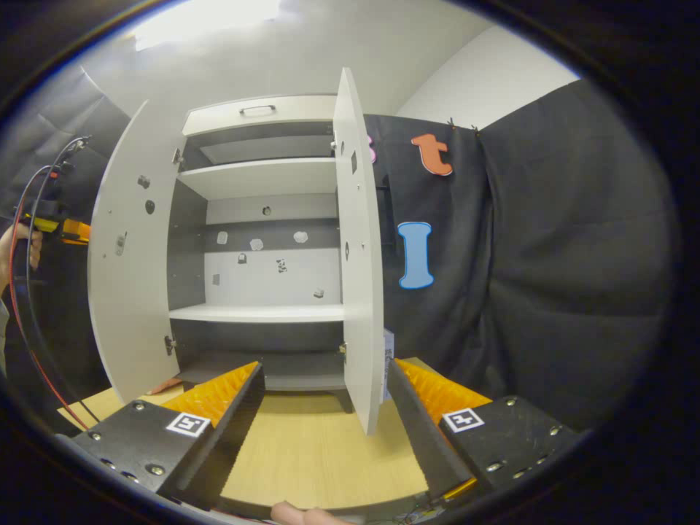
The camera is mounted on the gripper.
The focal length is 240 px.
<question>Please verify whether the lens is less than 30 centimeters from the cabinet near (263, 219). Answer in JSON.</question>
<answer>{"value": false}</answer>
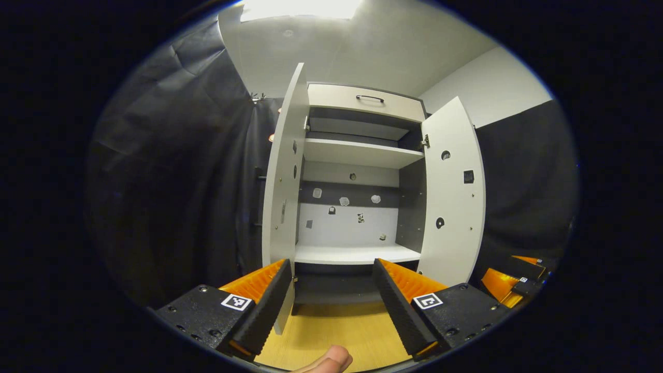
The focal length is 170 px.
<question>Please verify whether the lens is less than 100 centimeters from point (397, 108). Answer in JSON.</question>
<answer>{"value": true}</answer>
